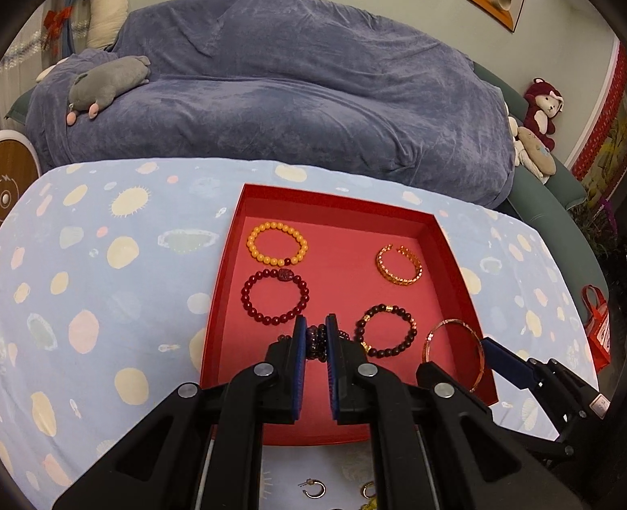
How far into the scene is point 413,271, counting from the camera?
0.290 m
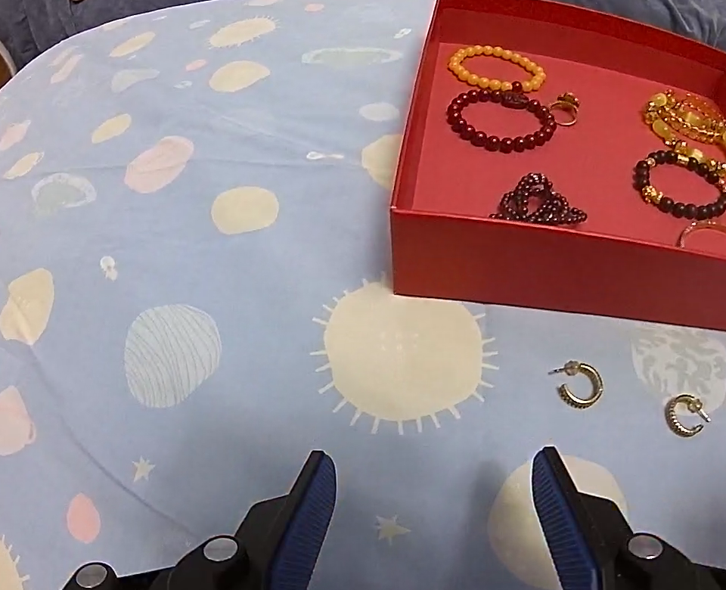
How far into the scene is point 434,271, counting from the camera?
0.171 m
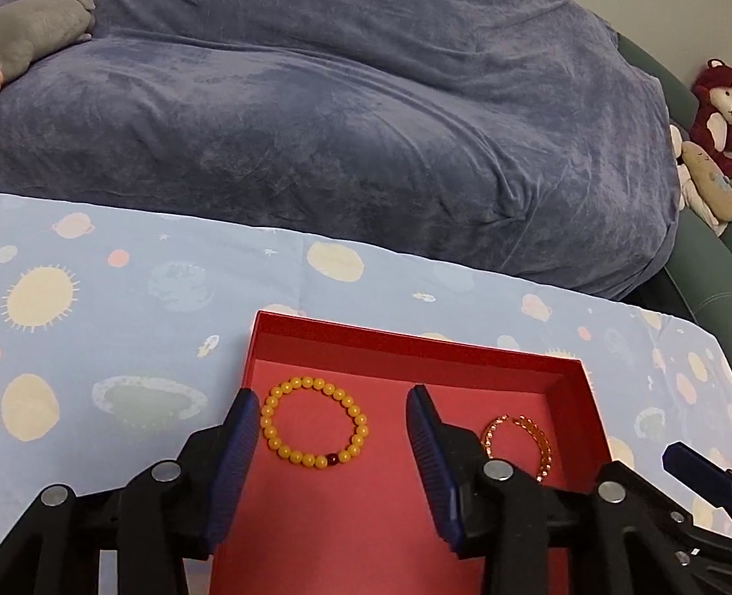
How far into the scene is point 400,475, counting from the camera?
0.226 m
